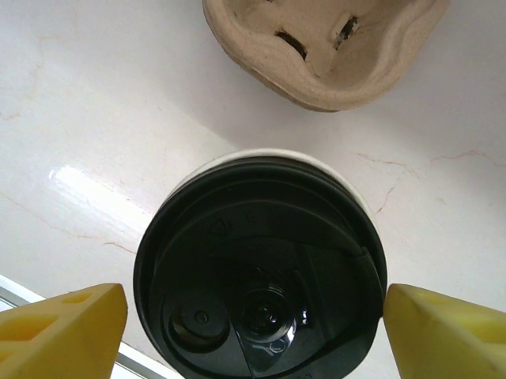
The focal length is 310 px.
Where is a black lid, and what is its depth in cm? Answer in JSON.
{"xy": [261, 272], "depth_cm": 9.5}
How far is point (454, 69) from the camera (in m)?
0.210
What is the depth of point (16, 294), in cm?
23.0
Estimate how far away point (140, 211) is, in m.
0.221
